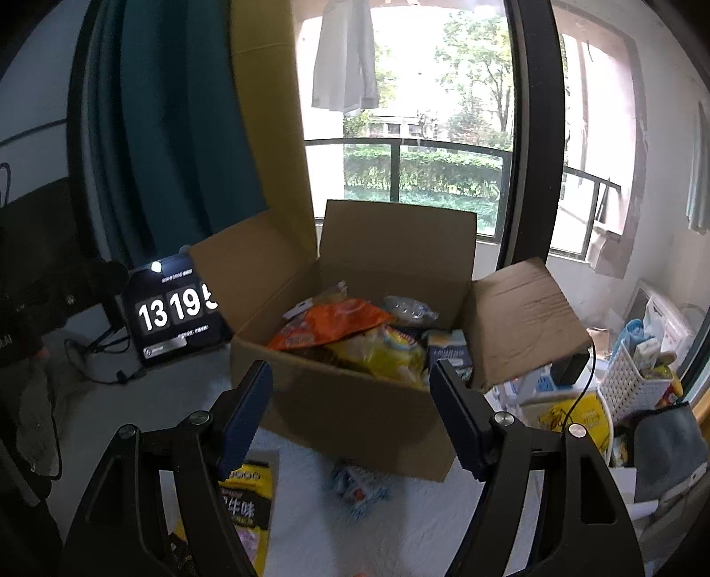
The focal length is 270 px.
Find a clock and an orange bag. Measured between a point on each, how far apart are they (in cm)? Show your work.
Clock: pixel (173, 310), depth ≈ 40.9 cm
Orange bag: pixel (333, 324), depth ≈ 32.8 cm
Offset across the image ≈ 29.2 cm
Depth offset = 40.9 - 32.8 = 8.1 cm
Straight-line distance = √(offset across the image² + depth offset²) = √(29.2² + 8.1²) = 30.3 cm
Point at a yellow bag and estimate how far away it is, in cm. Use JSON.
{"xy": [382, 350], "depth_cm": 29.7}
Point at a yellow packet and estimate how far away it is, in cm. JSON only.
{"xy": [248, 501], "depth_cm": 21.0}
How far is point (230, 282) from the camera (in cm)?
31.0
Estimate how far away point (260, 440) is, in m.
0.301
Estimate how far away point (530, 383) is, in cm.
30.6
